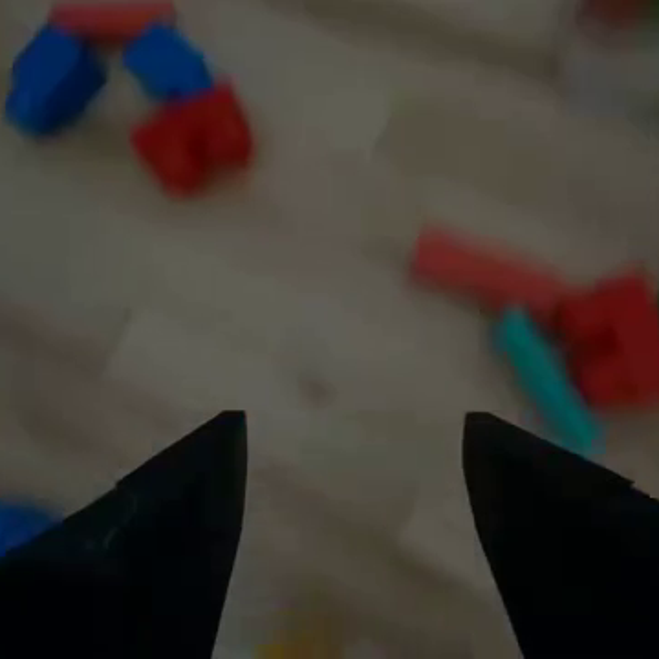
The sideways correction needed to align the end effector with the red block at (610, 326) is 13.5 cm right.
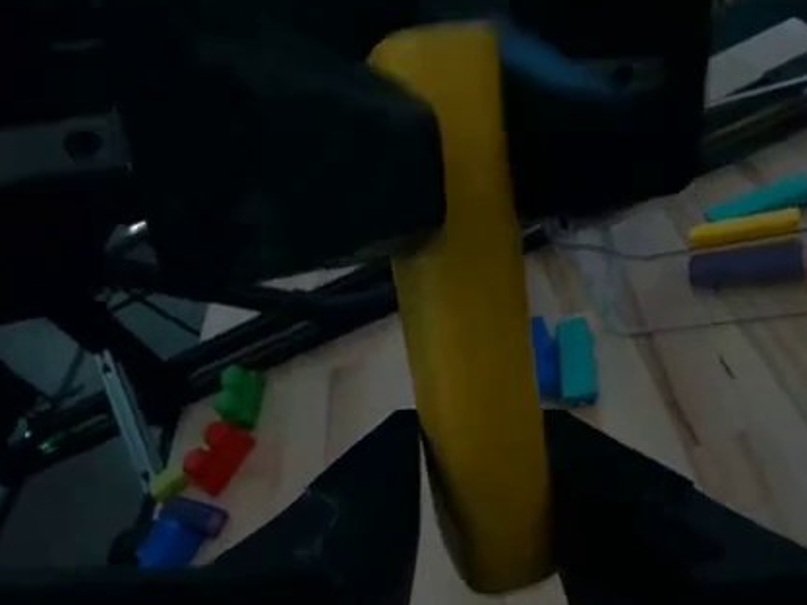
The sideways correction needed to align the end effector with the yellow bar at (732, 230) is 22.3 cm right.
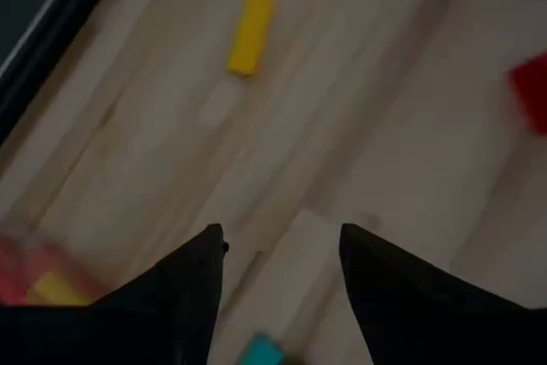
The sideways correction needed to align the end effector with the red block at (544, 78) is 22.1 cm right.
